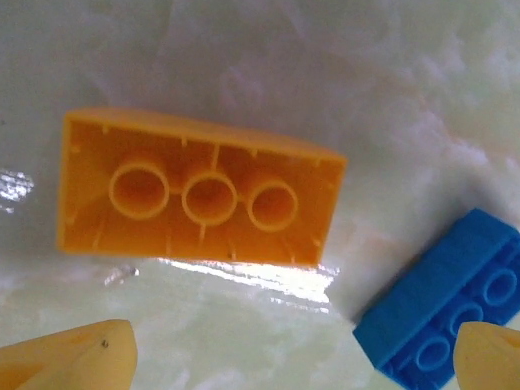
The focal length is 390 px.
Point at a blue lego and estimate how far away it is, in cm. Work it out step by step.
Location: (450, 304)
Opposite edges: (381, 371), (519, 235)
Apparent size = sqrt((519 - 381)^2 + (371 - 235)^2) = 194 px
True size ≈ 6.4 cm
Depth = focal length * true size / apparent size = 390 * 6.4 / 194 = 12.9 cm
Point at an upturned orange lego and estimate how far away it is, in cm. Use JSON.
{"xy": [200, 199], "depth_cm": 9.7}
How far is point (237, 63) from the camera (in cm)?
10.5
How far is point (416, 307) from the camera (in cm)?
13.1
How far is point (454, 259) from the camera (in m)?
0.13
